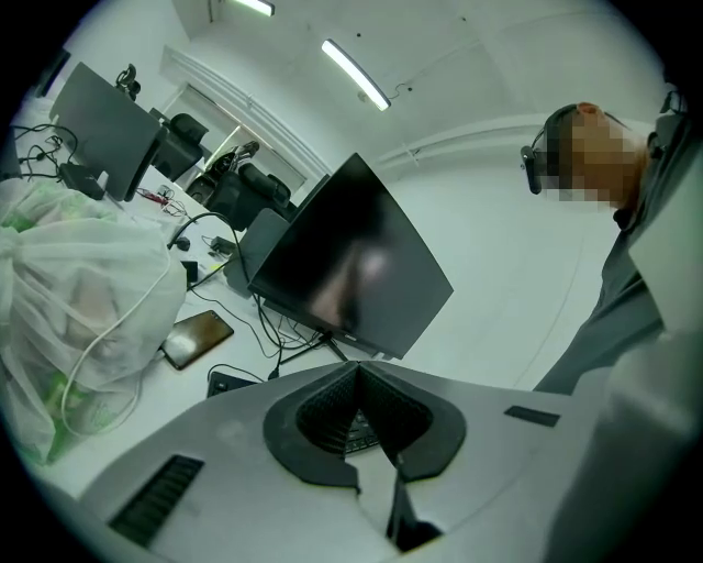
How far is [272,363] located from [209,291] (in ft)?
0.776

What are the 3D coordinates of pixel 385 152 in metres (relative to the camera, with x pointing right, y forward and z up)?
(0.601, 2.590, 2.372)

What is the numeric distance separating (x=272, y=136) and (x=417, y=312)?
3.539m

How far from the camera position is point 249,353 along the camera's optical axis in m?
0.298

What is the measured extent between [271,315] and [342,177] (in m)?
0.421

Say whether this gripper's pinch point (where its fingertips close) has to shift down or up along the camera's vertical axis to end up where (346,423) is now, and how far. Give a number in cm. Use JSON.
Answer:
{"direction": "down", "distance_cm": 3.9}

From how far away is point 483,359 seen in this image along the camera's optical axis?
2.271 ft

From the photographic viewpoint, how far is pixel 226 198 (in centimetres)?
108.6

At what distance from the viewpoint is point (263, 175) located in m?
1.159

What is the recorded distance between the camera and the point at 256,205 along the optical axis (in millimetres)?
1231

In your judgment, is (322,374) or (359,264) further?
(359,264)

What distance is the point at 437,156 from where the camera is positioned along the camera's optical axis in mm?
2210

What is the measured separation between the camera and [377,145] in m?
2.526

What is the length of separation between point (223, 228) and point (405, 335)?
0.997 m

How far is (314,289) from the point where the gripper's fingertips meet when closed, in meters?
0.276

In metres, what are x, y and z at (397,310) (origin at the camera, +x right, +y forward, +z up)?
(0.140, 0.506, -0.095)

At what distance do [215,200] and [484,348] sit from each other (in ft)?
6.929

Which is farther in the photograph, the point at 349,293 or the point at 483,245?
the point at 483,245

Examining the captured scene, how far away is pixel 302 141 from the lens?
7.316 ft

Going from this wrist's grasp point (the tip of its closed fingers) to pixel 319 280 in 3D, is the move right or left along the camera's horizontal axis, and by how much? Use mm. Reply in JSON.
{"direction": "left", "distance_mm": 83}

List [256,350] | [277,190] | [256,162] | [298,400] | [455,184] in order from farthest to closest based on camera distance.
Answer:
[256,162]
[455,184]
[277,190]
[256,350]
[298,400]

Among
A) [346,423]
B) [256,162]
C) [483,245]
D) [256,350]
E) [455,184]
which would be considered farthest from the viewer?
[256,162]

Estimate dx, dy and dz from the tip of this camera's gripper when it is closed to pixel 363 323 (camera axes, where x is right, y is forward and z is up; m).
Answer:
(0.022, 0.356, -0.072)

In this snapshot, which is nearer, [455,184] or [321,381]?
[321,381]

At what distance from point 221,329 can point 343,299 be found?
0.281m

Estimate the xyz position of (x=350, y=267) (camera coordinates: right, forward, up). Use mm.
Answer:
(-4, 387, 30)

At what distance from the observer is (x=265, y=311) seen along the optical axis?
45.7 cm
